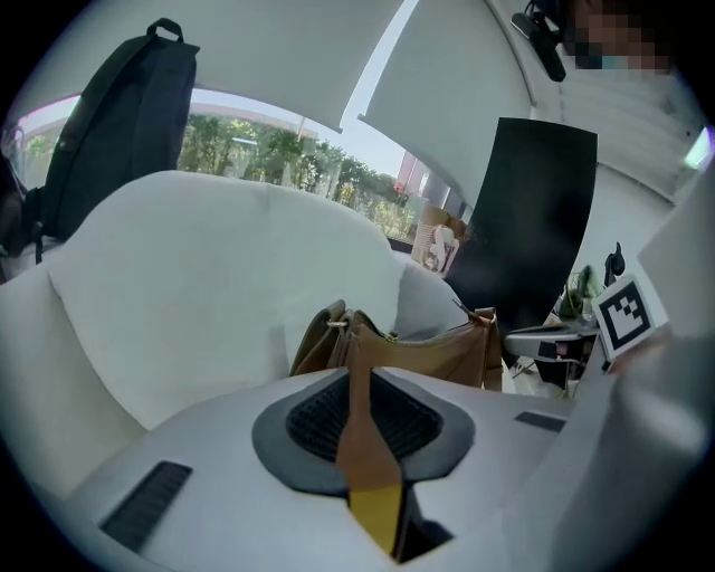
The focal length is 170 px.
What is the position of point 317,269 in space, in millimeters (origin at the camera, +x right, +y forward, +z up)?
(-51, 194, 15)

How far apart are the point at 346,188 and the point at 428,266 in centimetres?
47.6

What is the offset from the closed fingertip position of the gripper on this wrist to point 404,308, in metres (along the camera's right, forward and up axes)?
(0.072, 0.186, 0.006)

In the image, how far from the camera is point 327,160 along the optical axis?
1.813ft

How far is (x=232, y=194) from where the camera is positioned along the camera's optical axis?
0.139m

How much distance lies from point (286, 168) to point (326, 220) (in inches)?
19.73

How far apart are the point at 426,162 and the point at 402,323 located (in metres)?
0.655

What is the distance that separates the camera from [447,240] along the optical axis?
23.89 inches

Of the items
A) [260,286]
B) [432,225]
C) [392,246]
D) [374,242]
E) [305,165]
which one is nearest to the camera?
[260,286]

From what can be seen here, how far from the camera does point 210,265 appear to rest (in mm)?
126

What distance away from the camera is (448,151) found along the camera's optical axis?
601mm

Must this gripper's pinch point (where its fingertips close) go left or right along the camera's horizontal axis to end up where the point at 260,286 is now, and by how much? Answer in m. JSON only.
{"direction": "left", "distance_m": 0.110}

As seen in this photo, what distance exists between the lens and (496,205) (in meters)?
0.423

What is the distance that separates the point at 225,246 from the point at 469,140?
3.682 ft

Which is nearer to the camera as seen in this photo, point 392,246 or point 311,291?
point 311,291

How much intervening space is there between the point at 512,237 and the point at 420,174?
52.9 centimetres

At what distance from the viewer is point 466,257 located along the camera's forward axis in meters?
0.515

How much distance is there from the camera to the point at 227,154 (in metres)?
0.375

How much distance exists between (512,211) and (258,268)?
0.644 m

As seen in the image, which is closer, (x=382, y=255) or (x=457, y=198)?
(x=382, y=255)

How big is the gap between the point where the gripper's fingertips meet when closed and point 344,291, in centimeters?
11.9

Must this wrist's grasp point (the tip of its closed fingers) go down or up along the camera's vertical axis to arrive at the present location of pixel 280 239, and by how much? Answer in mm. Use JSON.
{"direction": "up", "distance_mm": 100}

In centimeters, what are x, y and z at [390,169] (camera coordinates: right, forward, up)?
(13.3, 66.7, 51.1)

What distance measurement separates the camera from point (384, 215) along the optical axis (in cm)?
83.4

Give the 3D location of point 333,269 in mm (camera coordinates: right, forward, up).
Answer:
(-34, 207, 16)

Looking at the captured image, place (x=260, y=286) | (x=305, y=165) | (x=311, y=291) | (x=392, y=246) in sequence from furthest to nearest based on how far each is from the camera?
(x=392, y=246)
(x=305, y=165)
(x=311, y=291)
(x=260, y=286)

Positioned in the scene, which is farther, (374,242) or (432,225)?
(432,225)
